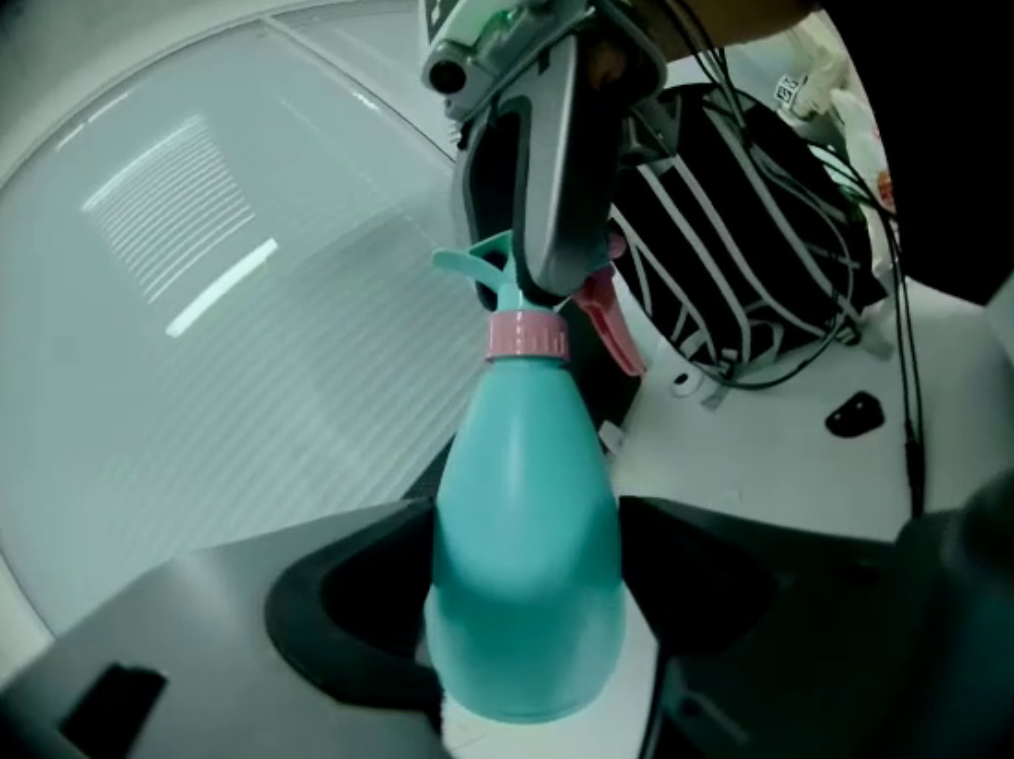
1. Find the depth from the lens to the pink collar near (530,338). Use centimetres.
About 8.6 cm.
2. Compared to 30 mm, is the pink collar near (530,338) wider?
No.
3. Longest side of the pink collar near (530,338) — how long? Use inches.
About 1.0 in.
